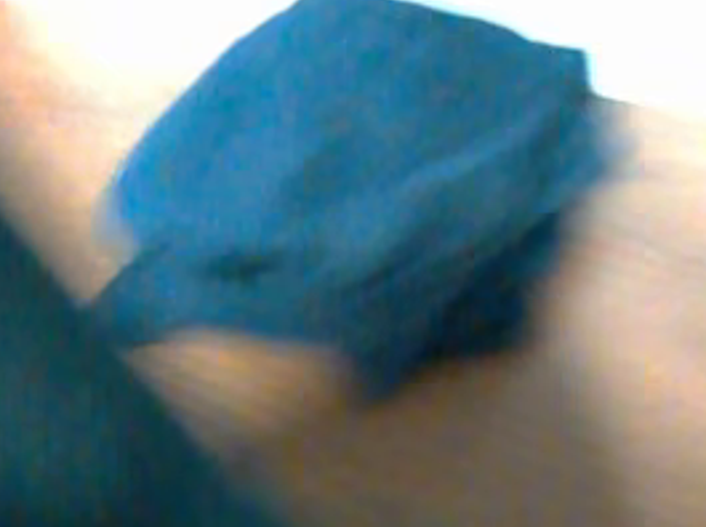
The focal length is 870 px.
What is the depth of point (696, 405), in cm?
44.0
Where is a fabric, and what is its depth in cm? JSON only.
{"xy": [358, 176], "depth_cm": 46.3}
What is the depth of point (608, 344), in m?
0.470
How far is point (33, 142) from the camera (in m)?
0.646
